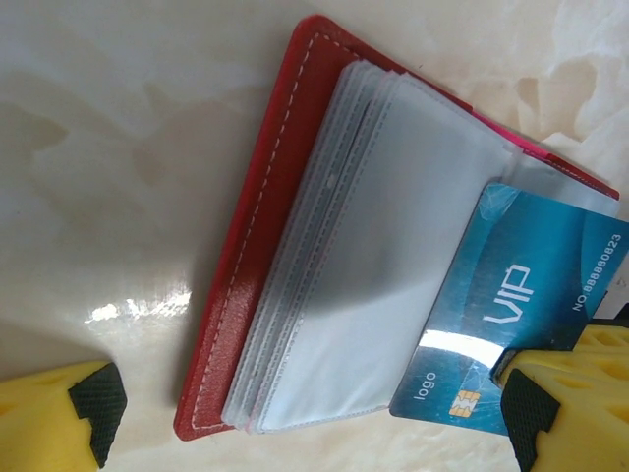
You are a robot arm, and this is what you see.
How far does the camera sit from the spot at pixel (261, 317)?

Its depth is about 98 mm.

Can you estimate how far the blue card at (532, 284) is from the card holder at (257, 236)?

About 89 mm.

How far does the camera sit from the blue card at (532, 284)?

Around 121 mm.

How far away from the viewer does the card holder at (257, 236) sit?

Close to 93 mm.

